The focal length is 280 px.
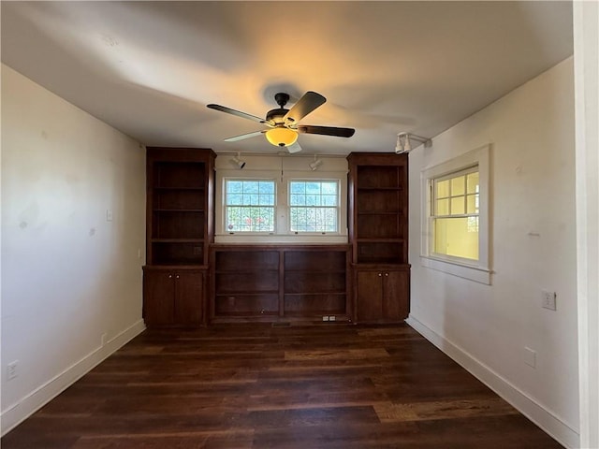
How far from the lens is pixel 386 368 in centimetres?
280

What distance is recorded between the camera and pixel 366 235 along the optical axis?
4.44m

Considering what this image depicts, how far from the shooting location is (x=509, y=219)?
7.61 ft

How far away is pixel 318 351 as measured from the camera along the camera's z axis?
3.18m

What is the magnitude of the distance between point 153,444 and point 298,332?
2.14 metres

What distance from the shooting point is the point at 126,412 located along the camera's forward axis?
2.13m

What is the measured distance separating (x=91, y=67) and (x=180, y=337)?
302cm

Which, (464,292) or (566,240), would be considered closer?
(566,240)

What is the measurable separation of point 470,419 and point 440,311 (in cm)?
135

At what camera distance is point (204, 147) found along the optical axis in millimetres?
3945

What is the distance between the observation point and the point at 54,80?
212cm

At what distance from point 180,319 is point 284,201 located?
224 cm

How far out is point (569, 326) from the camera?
1819 millimetres

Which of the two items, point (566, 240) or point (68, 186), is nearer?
point (566, 240)

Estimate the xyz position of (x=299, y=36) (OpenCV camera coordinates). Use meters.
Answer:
(0.00, -1.07, 1.61)

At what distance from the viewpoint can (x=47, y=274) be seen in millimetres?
2275

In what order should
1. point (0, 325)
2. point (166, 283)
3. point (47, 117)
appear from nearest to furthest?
point (0, 325) < point (47, 117) < point (166, 283)

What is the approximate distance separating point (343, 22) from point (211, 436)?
2.66 metres

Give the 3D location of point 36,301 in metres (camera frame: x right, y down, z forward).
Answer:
(-2.03, 0.59, 2.18)

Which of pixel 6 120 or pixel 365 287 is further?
pixel 365 287

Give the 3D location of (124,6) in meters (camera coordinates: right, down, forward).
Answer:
(-0.87, -1.08, 1.40)

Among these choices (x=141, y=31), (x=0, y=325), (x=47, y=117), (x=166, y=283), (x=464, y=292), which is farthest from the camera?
(x=166, y=283)

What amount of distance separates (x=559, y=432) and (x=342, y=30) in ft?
9.41
